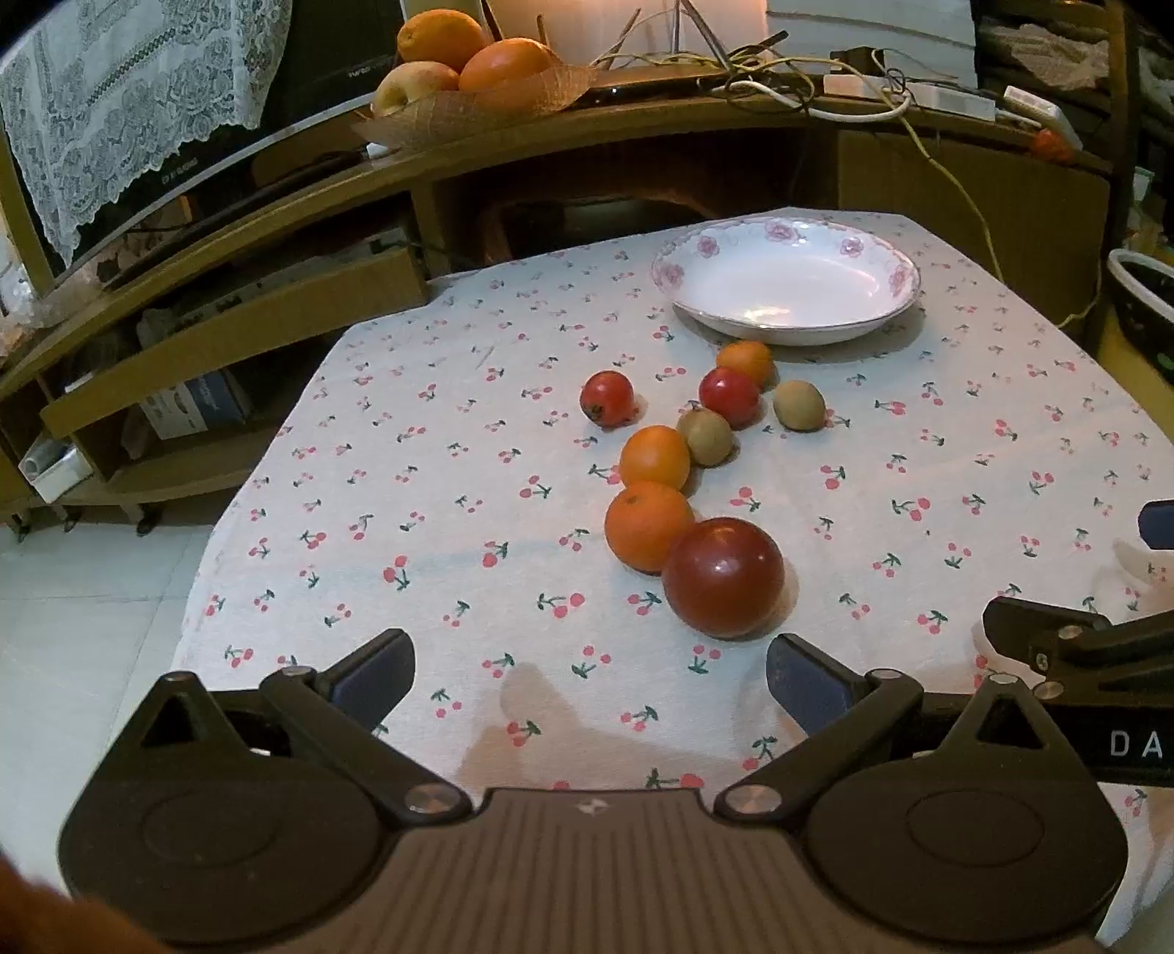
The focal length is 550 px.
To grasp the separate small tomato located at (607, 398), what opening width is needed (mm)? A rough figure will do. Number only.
29
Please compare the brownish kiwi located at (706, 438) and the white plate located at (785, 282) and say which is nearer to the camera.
brownish kiwi
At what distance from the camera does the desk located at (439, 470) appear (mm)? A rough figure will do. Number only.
285
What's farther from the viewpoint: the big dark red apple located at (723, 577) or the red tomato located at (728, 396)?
red tomato
